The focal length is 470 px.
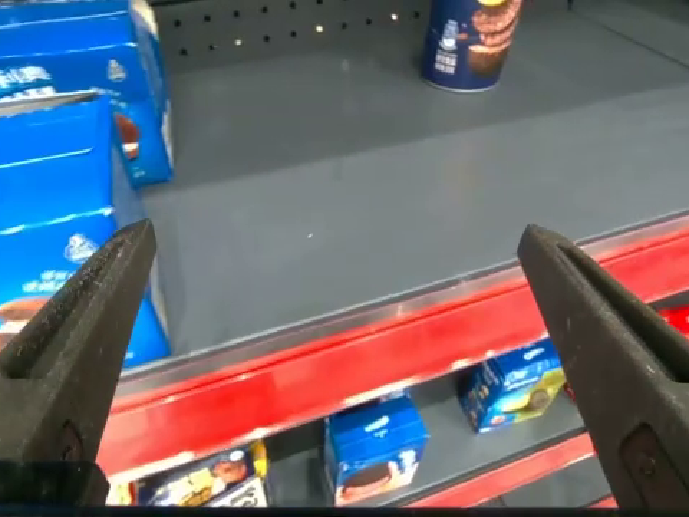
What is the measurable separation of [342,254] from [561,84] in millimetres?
241

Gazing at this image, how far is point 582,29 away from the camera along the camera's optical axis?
0.434 metres

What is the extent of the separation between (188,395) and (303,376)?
2.03 inches

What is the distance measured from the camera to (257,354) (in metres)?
0.207

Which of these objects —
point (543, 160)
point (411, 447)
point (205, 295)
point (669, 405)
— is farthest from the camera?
point (411, 447)

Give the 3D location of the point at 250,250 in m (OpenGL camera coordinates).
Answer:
(-0.051, 0.004, -0.249)

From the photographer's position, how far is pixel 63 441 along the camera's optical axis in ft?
0.233

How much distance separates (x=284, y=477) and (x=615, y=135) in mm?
459

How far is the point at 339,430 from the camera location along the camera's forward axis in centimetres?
46.1

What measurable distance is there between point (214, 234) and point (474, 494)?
49.5 cm

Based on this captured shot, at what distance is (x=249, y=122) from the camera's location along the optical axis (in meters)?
0.328

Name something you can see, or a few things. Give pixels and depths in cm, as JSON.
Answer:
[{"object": "chip can", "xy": [471, 35], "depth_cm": 34.0}]

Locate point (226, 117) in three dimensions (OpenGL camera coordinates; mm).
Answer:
(-85, 101, -331)

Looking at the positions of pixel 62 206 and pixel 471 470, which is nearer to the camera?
pixel 62 206

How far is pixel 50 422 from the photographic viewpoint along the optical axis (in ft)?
0.219

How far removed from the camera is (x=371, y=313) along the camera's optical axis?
22.2 centimetres

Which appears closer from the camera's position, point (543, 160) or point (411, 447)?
point (543, 160)

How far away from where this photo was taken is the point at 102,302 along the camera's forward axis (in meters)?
0.088
